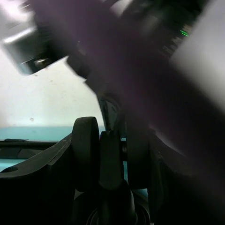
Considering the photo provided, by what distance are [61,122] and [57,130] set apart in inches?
0.69

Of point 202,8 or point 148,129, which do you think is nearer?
point 148,129

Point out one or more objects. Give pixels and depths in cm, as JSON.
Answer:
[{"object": "wheel", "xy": [86, 150], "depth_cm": 11.1}]

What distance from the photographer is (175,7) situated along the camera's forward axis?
13.1cm

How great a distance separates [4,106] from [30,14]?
1.134 ft

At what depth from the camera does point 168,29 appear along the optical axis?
0.14 meters

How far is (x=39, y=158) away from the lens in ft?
0.30

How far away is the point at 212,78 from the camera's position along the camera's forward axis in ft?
0.90

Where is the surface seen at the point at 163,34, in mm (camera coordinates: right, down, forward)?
(38, -58, 137)

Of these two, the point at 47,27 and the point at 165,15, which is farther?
the point at 165,15

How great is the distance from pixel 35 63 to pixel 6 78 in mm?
317

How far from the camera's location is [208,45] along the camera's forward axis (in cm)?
26.5

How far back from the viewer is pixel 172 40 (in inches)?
5.55

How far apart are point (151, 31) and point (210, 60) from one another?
0.18 m

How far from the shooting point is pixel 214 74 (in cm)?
27.1

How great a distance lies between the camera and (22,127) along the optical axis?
1.236 feet

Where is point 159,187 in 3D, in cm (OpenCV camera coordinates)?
(2.3, 3.7, 8.8)

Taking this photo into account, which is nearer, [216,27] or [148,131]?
[148,131]
